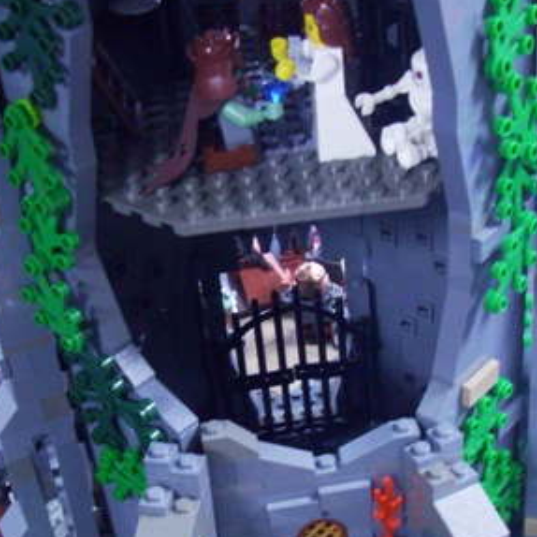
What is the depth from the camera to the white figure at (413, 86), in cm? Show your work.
Edge pixels: (421, 48), (405, 170)
Actual size across the view ≈ 3.4 cm
Apparent size = sqrt((421 - 405)^2 + (170 - 48)^2) = 123 px
Focal length ≈ 1110 px
Distance from the camera = focal length * actual size / apparent size = 1110 * 3.4 / 123 = 30.7 cm
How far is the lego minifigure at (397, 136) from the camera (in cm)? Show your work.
Edge pixels: (421, 48), (405, 170)
Actual size across the view ≈ 3.4 cm
Apparent size = sqrt((421 - 405)^2 + (170 - 48)^2) = 123 px
Distance from the camera = focal length * actual size / apparent size = 1110 * 3.4 / 123 = 30.7 cm
